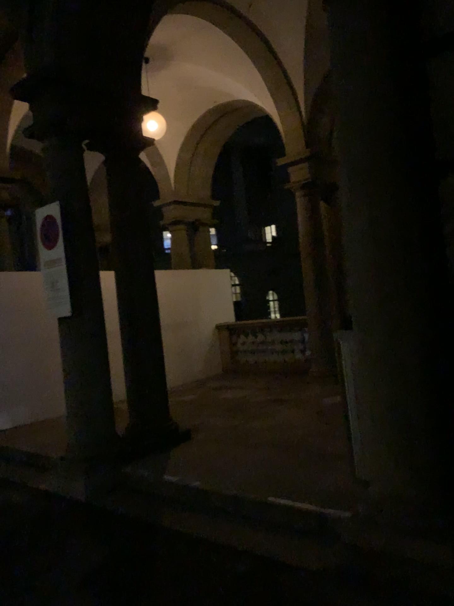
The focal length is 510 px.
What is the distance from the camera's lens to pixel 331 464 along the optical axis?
388 centimetres

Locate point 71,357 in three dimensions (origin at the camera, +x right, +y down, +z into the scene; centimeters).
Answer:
(-138, 54, 451)

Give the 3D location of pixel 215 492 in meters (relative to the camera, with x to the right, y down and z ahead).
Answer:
(-0.08, 1.45, 3.74)

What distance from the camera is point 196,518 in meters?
3.55

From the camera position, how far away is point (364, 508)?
263 cm

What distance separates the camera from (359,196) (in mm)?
2596

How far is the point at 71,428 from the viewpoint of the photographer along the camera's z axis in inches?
177

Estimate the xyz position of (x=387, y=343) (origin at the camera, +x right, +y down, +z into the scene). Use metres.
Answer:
(0.82, 0.24, 2.56)

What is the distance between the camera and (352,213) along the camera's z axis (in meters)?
2.62

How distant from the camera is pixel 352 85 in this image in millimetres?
2609

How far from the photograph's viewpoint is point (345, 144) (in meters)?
2.68

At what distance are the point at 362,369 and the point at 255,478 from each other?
1.56 metres

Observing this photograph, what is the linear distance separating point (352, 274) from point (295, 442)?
2324mm

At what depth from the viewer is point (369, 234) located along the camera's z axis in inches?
101
